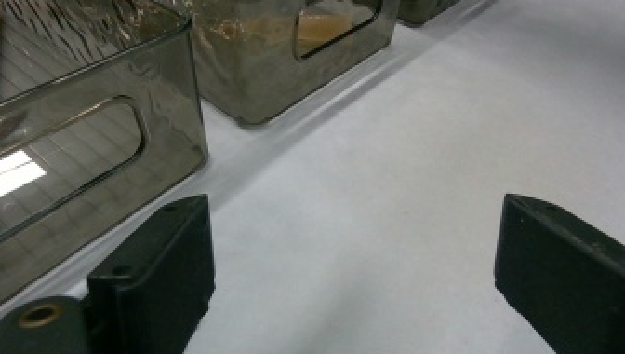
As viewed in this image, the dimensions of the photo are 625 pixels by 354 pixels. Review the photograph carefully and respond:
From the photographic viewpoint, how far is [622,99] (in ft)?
0.925

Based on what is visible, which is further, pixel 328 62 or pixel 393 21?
pixel 393 21

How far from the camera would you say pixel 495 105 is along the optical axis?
0.878 feet

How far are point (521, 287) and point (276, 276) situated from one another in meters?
0.106

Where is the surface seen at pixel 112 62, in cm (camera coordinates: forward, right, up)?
(14.1, -6.8, 3.9)

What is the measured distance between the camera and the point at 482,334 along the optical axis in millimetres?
158

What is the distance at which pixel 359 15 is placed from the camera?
11.16 inches

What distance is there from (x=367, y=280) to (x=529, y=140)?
14.7 cm

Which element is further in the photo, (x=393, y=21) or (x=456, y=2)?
(x=456, y=2)

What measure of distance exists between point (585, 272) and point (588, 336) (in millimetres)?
12

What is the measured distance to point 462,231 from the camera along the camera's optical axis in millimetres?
193

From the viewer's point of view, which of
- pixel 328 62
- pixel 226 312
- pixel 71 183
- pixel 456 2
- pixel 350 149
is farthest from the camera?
pixel 456 2

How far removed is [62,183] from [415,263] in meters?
0.169

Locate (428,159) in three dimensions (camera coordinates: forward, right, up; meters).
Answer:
(0.227, 0.066, 0.010)

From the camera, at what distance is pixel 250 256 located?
17.8cm

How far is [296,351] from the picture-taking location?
0.493ft

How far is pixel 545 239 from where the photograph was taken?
0.260ft

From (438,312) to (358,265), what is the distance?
0.038 meters

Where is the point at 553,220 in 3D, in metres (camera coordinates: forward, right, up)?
(0.079, 0.049, -0.009)

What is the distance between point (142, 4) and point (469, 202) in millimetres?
180

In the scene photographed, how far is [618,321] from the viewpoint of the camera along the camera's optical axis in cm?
6.4

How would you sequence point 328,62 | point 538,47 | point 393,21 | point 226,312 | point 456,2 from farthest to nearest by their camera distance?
point 456,2, point 538,47, point 393,21, point 328,62, point 226,312

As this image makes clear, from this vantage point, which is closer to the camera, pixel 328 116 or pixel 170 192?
pixel 170 192
